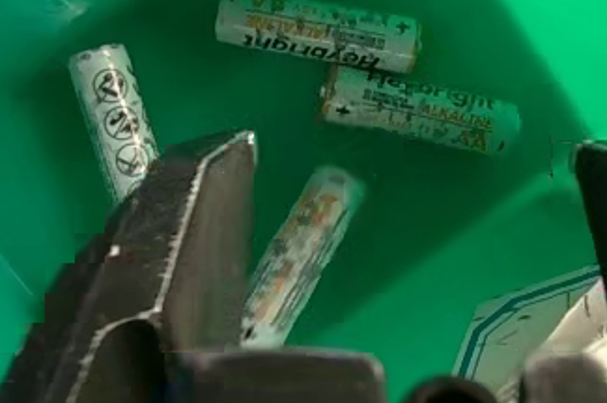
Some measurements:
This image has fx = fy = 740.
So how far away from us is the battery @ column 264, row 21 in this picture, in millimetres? Close to 167 mm.
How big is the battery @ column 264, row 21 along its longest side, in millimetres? Looks like 46 mm.
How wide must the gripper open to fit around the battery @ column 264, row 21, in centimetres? Approximately 1.2 cm.
